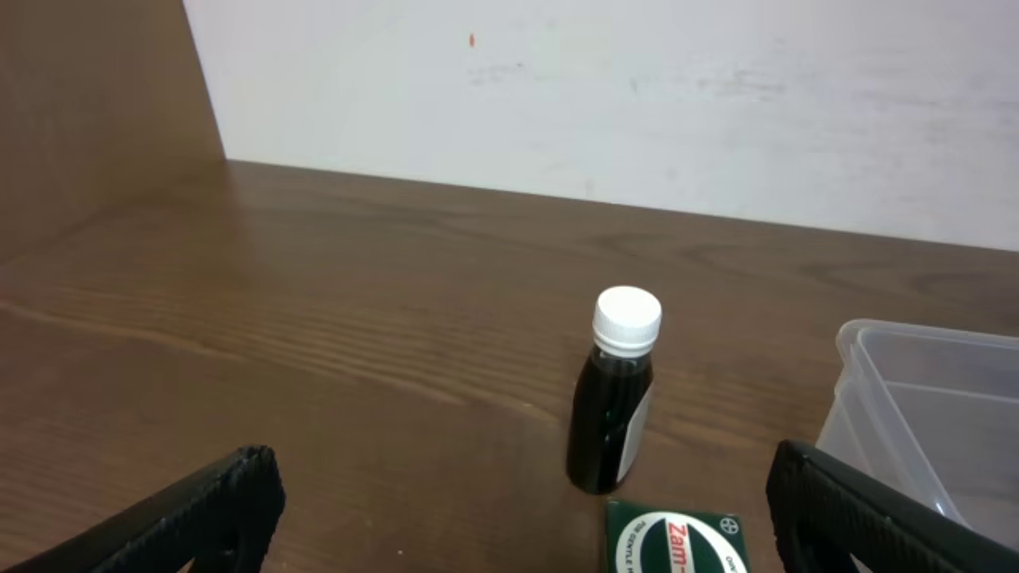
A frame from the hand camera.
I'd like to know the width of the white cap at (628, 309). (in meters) 0.028 m
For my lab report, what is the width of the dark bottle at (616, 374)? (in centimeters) 3.5 cm
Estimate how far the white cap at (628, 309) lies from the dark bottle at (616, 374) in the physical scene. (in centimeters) 3.2 cm
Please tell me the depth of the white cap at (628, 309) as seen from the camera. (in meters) 0.230 m
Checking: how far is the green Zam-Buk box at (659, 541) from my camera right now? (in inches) 8.9 in
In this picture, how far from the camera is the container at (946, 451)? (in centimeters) 27.3 cm
